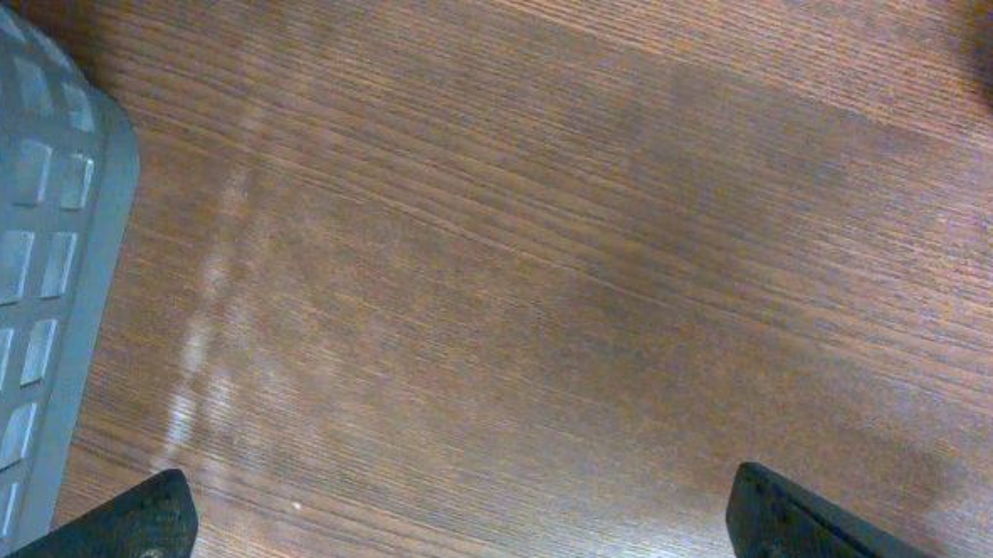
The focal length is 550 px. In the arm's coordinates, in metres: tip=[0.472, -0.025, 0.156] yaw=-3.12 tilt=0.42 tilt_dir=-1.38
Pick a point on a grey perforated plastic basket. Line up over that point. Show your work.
Grey perforated plastic basket: at (32, 153)
Where the gripper would land: (488, 362)
Offset right in the picture ≈ -0.154 m
Offset up in the picture ≈ 0.081 m
Picture right, in the arm's axes = (cos(yaw), sin(yaw)) = (cos(-3.12), sin(-3.12)) = (-1.000, -0.022)
Picture up, in the arm's axes = (-sin(yaw), cos(yaw)) = (0.022, -1.000)
Move = offset right × picture right + offset up × picture up = -0.154 × (-1.000, -0.022) + 0.081 × (0.022, -1.000) = (0.156, -0.078) m
Goal = tip + move = (0.472, -0.025) + (0.156, -0.078) = (0.628, -0.103) m
Length of the move = √(0.156² + (-0.078)²) = 0.174 m
Lined up to begin with (within 0.02 m)? 0.174 ≥ 0.02, so no
